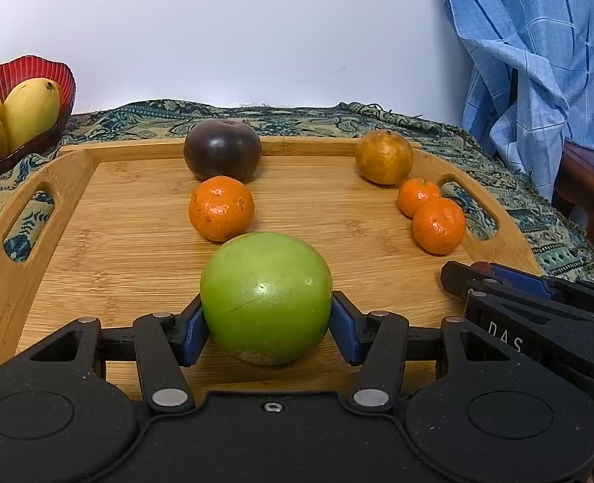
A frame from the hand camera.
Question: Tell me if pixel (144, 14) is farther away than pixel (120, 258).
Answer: Yes

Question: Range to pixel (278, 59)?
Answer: 55.3 centimeters

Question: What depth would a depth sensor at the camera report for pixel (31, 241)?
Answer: 20.1 centimeters

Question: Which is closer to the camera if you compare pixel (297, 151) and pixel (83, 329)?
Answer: Pixel (83, 329)

